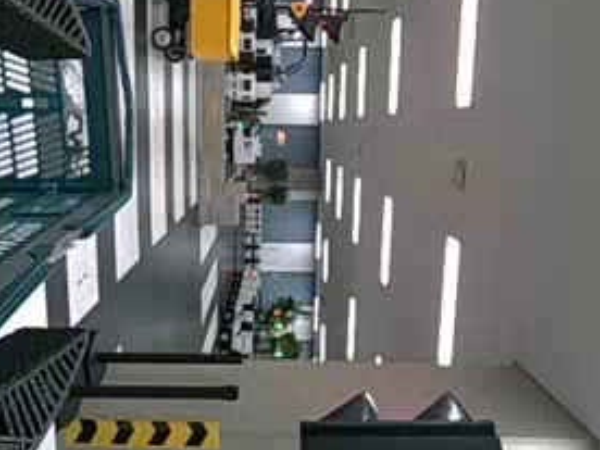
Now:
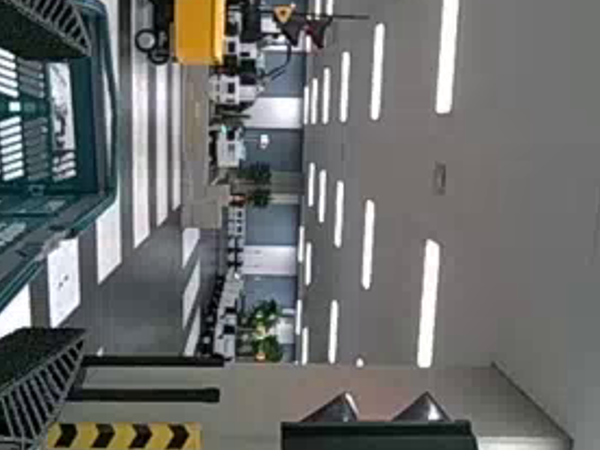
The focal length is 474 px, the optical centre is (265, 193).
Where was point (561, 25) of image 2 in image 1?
[587, 14]
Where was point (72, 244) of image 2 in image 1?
[91, 242]
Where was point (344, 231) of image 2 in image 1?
[362, 228]
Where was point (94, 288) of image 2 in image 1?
[112, 285]
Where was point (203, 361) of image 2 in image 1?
[220, 359]
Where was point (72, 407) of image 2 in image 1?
[91, 404]
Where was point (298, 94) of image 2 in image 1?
[315, 90]
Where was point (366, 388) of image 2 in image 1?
[386, 386]
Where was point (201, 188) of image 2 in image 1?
[218, 185]
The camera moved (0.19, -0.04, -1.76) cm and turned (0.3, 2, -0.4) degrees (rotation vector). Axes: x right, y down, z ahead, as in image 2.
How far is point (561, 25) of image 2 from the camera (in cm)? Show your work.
Match in image 1: (587, 14)
Lens distortion: small
With the camera's turn undone = (587, 14) rotated by (-0.3, -2, 0.4) degrees = (564, 23)
Disparity in x = 564 - 561 = 3 px, too small to triangulate
Estimated depth ≈ 256.4 cm
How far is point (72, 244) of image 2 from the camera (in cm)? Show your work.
Match in image 1: (91, 242)
Lens distortion: small
With the camera's turn undone = (91, 242) rotated by (-0.3, -2, 0.4) degrees = (72, 244)
Disparity in x = 72 - 72 = 0 px, too small to triangulate
Estimated depth ≈ 271.3 cm
